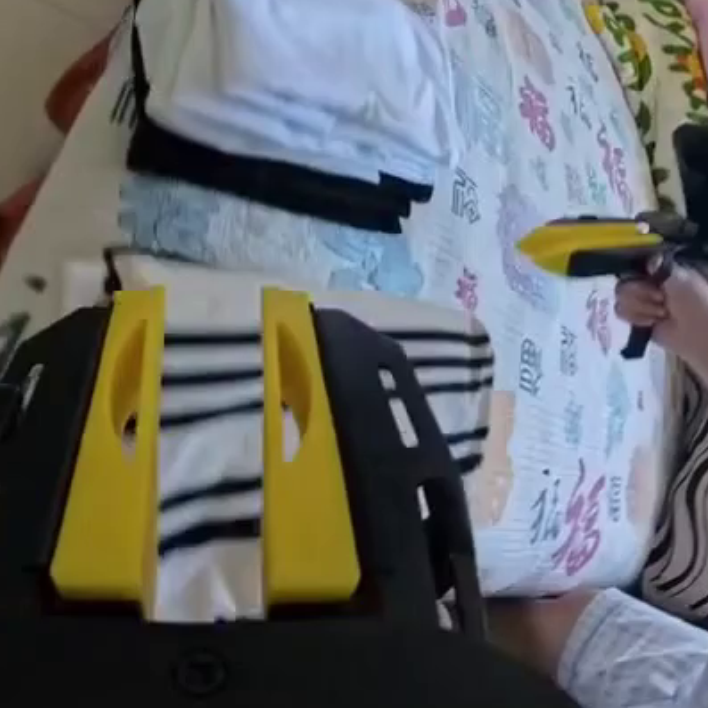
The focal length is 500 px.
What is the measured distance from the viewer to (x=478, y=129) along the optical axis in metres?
0.816

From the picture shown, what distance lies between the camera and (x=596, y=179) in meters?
1.195

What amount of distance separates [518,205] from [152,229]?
0.700m

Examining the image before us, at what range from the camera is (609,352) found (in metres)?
1.110

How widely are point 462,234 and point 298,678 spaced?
2.389ft

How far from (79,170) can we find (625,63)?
2.036 m

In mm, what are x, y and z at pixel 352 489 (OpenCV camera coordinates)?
(0, 22, 81)

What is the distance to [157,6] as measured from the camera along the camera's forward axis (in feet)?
0.913

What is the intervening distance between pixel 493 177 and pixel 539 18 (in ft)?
2.480

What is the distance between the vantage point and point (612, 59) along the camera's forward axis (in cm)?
159.4

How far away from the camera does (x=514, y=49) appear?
999 millimetres

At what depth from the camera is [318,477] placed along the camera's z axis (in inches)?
3.19

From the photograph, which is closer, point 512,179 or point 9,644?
point 9,644

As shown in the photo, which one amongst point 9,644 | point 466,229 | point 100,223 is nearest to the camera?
point 9,644

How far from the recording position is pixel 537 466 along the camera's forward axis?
84.0cm

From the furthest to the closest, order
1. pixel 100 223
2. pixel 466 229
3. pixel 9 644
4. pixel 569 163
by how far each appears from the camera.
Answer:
pixel 569 163
pixel 466 229
pixel 100 223
pixel 9 644

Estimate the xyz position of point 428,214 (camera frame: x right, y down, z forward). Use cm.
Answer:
(10.6, -18.3, 66.7)

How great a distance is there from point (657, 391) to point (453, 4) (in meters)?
1.191

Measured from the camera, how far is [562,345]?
935 mm

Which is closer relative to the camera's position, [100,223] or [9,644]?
[9,644]

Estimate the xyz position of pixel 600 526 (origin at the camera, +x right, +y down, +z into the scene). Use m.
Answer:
(0.552, 0.381, 1.043)

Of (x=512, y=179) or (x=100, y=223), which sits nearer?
(x=100, y=223)

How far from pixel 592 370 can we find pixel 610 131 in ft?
2.704
